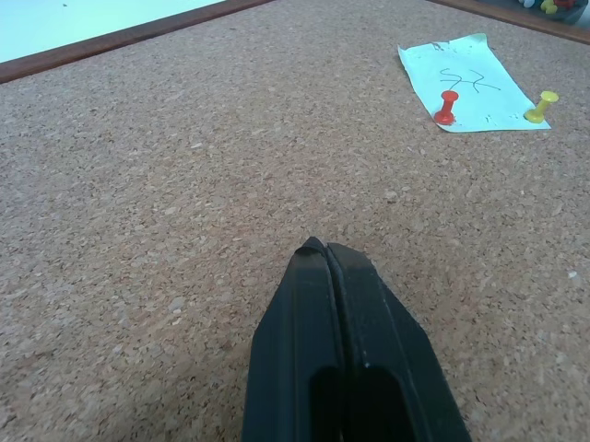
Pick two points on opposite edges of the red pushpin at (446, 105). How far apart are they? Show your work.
True size: about 1.4 cm
Edge pixels: (443, 125), (449, 90)
Size in the image = sqrt((449 - 443)^2 + (125 - 90)^2) = 36 px
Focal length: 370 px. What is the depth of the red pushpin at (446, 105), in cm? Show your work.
Distance = focal length * true size / size in the image = 370 * 1.4 / 36 = 14.4 cm
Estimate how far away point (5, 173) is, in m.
0.131
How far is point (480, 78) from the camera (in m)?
0.188
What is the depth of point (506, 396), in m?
0.085
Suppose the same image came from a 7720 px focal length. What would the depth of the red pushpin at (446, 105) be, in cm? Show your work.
Distance = focal length * true size / size in the image = 7720 * 1.4 / 36 = 300.2 cm
